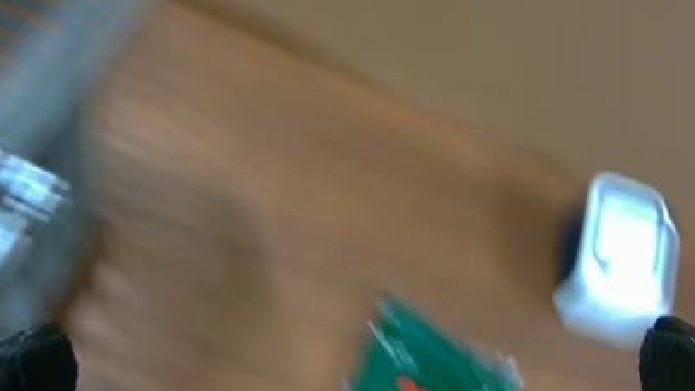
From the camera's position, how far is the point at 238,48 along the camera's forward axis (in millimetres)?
617

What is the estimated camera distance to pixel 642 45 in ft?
1.594

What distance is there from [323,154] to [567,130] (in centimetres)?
26.9

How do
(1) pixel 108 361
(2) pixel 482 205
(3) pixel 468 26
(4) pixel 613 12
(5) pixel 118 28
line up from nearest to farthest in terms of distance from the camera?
1. (5) pixel 118 28
2. (1) pixel 108 361
3. (4) pixel 613 12
4. (3) pixel 468 26
5. (2) pixel 482 205

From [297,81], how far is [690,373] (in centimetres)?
56.9

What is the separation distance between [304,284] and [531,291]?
0.232m

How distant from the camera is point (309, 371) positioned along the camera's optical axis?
0.467 m

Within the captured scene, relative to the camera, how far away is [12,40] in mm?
343

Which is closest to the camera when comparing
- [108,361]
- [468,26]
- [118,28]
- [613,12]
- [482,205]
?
[118,28]

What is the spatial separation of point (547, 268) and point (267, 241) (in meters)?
0.292

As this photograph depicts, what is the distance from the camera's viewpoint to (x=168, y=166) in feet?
1.724

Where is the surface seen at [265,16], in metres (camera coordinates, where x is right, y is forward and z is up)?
(-0.090, 0.603, 0.199)

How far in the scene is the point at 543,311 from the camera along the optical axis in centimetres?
55.3

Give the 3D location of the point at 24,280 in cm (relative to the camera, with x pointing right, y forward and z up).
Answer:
(-18.8, 33.1, -5.0)

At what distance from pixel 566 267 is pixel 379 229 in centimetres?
19.5

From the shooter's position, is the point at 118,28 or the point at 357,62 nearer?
the point at 118,28

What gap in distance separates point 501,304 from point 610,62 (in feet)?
0.839

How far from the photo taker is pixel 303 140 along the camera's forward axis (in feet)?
1.902

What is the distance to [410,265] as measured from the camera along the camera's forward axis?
540 mm

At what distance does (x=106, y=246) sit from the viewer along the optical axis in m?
0.474

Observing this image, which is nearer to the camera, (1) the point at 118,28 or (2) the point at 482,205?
(1) the point at 118,28

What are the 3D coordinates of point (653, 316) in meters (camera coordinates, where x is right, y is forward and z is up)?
(0.288, 0.519, -0.114)
